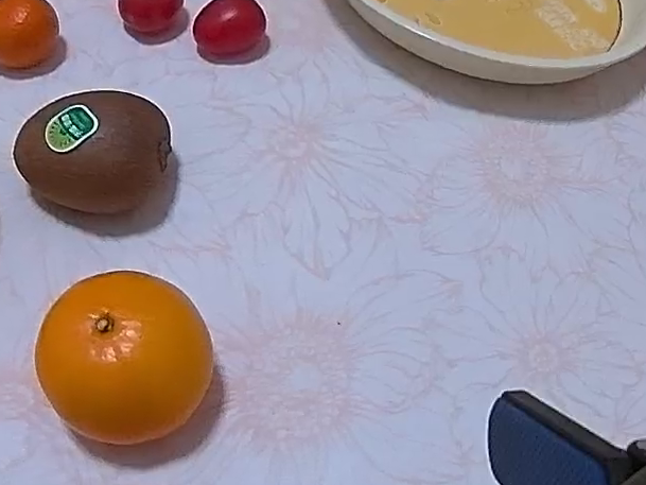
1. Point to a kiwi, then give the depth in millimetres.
(93, 153), 295 mm
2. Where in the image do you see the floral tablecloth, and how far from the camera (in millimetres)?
(433, 238), 319 mm
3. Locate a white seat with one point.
The camera can't see the white seat from here.
